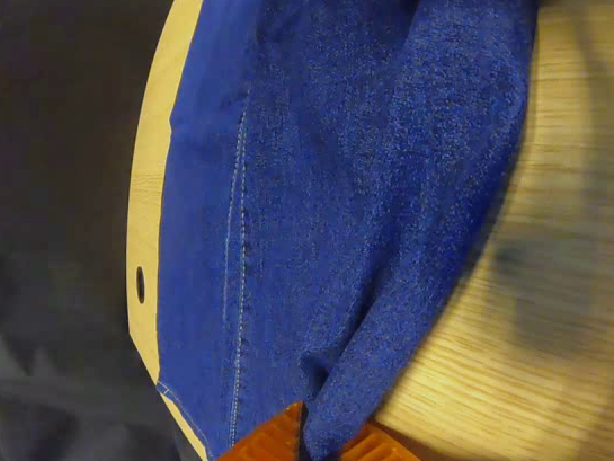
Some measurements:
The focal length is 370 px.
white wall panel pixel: not in this picture
point column 532, row 331 z distance from camera: 8.1 cm
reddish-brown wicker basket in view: N
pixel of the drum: no drum visible
point column 535, row 230 z distance from camera: 8.2 cm
